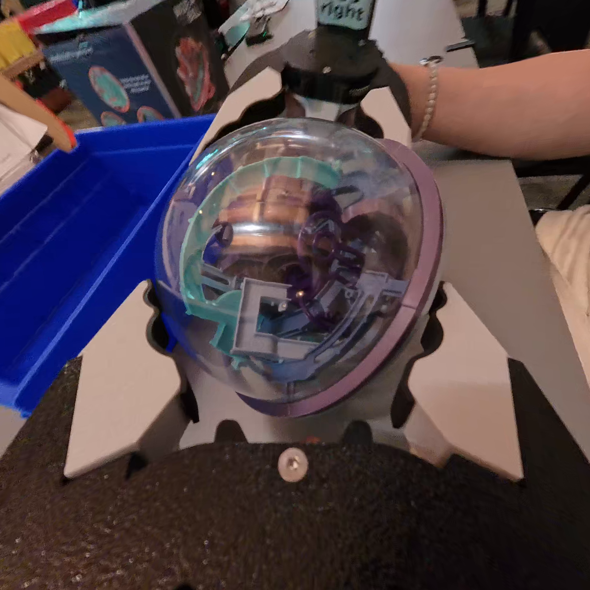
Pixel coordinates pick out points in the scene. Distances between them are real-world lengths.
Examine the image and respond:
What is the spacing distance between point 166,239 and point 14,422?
27.5 centimetres

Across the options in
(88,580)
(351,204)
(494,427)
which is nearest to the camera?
(88,580)

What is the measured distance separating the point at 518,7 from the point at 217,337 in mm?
1074

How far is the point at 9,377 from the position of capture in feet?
0.849

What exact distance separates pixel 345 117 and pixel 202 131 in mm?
156

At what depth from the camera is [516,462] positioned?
5.4 centimetres

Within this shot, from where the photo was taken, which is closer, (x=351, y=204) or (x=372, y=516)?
(x=372, y=516)

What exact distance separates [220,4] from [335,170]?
14.463 feet

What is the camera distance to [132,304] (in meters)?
0.101

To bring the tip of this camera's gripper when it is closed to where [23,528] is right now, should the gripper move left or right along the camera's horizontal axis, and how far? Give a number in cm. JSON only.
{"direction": "left", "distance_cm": 4.9}

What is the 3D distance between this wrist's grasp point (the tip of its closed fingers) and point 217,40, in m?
0.873

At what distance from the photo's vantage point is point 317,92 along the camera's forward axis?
0.642 ft

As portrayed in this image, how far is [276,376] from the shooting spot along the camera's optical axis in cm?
10.3

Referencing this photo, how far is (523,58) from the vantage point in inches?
27.21

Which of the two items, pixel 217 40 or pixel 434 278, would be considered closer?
pixel 434 278

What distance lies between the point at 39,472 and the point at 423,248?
12.3 centimetres

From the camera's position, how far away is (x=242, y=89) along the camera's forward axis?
184 mm

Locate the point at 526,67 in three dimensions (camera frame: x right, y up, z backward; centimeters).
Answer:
(21.8, 21.5, -23.4)

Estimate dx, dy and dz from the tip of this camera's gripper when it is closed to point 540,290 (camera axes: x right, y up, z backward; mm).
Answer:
(197, -11, -46)

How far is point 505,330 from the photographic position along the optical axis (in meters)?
0.188

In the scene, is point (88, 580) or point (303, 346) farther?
point (303, 346)

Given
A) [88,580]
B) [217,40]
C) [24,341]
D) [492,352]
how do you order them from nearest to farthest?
[88,580] < [492,352] < [24,341] < [217,40]

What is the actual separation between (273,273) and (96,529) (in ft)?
0.265

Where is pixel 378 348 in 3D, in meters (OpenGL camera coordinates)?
(0.031, -0.020, -0.091)

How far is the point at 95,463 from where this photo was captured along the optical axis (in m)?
0.054

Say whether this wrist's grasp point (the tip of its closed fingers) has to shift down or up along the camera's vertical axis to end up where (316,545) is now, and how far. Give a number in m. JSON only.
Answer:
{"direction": "down", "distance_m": 0.055}

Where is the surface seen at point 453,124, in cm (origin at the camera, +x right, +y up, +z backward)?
(16.5, 17.8, -25.8)
